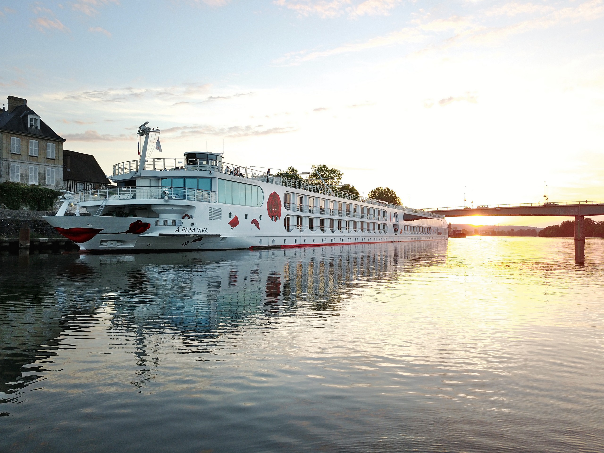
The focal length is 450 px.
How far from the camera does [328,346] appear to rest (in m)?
9.16

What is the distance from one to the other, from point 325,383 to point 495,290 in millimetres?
13644

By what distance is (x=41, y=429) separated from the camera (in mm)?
5262

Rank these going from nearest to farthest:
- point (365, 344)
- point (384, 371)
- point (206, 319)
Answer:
point (384, 371) < point (365, 344) < point (206, 319)

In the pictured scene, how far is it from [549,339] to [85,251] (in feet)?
116

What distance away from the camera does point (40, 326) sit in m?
10.7

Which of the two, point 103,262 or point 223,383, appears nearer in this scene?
point 223,383

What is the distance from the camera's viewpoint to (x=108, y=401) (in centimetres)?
610

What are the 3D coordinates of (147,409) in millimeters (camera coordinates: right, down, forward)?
(-2004, 2375, 5855)

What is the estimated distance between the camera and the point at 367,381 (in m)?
7.00

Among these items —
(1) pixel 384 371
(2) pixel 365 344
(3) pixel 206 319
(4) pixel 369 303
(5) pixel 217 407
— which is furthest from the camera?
(4) pixel 369 303

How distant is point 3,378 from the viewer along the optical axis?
705 cm

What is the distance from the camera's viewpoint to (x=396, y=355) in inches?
337

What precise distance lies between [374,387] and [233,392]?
2.08m

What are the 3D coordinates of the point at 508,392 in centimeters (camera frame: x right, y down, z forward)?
(305, 244, 665)

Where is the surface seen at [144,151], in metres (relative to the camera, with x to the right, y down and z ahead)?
(-15.15, -7.25, 43.47)

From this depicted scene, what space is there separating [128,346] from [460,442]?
6.52m

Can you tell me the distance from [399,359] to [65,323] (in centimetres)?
804

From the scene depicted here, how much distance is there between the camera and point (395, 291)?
1750cm

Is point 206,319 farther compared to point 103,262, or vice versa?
point 103,262

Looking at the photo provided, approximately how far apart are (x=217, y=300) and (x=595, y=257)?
40119 mm

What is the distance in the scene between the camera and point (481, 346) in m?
9.32
